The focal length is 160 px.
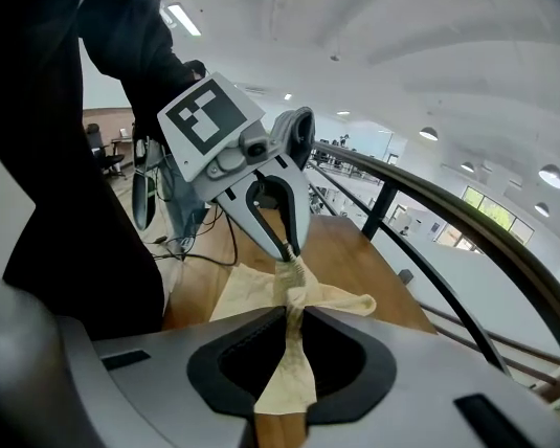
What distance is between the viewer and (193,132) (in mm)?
117

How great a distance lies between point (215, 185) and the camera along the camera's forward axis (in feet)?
0.51

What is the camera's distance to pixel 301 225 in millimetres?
171

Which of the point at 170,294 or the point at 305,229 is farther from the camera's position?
the point at 170,294

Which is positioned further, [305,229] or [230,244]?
[230,244]

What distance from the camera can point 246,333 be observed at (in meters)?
0.06

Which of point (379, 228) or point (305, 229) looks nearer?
point (305, 229)

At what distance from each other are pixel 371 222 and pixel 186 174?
0.75 metres

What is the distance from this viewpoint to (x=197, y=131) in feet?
0.39

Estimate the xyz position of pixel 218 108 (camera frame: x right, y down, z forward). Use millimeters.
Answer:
(-56, -101, 118)

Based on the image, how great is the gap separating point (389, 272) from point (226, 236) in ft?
1.71

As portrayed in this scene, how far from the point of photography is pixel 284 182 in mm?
170

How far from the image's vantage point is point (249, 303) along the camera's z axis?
0.28m

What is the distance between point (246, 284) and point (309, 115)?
75.4 centimetres

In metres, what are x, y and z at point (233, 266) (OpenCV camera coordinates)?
(-0.108, 0.098, 0.357)

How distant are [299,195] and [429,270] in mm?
570

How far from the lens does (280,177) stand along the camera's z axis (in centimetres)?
16.7

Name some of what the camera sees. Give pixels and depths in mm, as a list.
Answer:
- cloth (246,292): 297 mm
